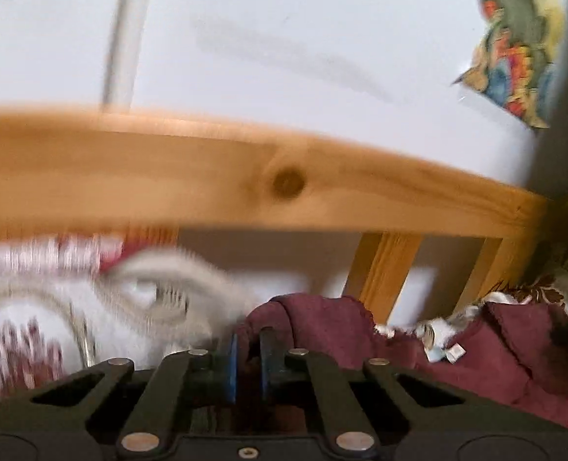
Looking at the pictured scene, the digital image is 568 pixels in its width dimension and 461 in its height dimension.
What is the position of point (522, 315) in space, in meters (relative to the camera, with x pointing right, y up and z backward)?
(0.246, -0.081, -0.310)

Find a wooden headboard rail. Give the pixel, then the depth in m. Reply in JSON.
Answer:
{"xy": [196, 175], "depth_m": 0.179}

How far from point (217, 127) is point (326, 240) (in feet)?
0.368

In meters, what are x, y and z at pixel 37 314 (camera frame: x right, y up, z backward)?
(-0.097, -0.033, -0.119)

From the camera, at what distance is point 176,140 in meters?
0.168

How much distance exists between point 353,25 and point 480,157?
22.3cm

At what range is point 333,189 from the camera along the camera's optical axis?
21.8 cm

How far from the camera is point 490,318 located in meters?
0.316

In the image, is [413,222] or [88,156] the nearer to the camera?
[88,156]

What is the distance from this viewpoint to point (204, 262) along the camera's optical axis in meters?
0.217

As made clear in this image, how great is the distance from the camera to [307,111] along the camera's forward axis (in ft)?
0.877

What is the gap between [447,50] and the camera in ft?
0.994

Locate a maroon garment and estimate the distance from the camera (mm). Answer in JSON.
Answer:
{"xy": [489, 352], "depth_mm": 275}

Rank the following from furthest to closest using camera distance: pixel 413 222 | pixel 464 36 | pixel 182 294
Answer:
1. pixel 464 36
2. pixel 413 222
3. pixel 182 294

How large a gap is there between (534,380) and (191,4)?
1.318ft

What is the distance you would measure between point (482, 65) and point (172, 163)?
350 mm

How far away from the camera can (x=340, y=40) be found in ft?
0.839

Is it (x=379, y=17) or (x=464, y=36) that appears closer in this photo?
(x=379, y=17)

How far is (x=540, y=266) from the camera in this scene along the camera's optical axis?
409 mm
